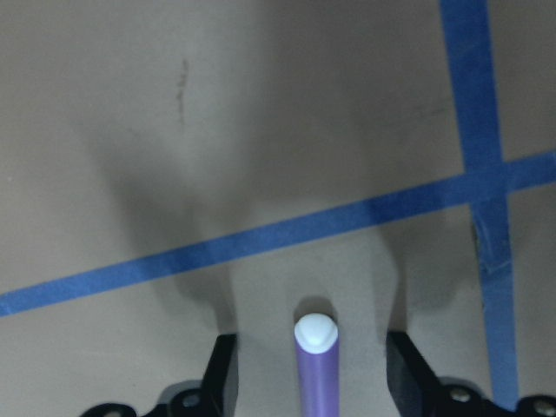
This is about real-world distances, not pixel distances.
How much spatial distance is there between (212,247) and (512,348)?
4.60 inches

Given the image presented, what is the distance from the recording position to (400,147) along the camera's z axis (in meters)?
0.11

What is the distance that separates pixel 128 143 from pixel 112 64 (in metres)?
0.02

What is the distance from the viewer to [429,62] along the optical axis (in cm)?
9.8

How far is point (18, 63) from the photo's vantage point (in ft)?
0.34

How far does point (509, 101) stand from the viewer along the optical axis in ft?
0.33

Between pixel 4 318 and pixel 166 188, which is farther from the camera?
pixel 4 318

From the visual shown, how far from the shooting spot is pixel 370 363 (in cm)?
15.8

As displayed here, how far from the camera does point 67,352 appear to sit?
16.4cm

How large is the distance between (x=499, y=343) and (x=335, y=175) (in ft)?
0.31

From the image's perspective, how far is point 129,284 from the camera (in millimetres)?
142

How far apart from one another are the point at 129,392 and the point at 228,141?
129 millimetres

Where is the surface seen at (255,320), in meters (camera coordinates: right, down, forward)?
(-0.009, 0.040, 0.148)

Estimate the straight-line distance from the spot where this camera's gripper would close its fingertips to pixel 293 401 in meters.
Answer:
0.03

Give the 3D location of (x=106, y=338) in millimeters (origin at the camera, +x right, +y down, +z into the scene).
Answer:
(-68, 50, 158)

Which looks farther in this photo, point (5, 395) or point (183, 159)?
point (5, 395)

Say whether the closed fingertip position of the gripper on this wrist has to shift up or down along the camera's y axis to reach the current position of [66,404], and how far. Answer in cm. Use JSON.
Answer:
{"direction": "down", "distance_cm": 3.2}

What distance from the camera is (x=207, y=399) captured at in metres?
0.11

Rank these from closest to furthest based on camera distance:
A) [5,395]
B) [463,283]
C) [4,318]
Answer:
[463,283] < [4,318] < [5,395]

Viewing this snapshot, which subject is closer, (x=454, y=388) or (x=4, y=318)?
(x=454, y=388)

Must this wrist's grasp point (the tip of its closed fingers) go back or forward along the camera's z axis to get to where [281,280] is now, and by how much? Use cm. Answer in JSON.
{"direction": "back", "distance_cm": 2.3}

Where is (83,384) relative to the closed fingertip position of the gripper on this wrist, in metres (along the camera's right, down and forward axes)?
(-0.098, 0.018, 0.015)

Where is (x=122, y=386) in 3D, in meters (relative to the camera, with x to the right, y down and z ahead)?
(-0.068, 0.076, 0.174)

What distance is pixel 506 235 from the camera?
12.3 cm

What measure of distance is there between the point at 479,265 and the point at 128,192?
113 mm

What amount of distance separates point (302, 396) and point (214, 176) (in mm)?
101

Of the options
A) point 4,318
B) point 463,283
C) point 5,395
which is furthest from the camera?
point 5,395
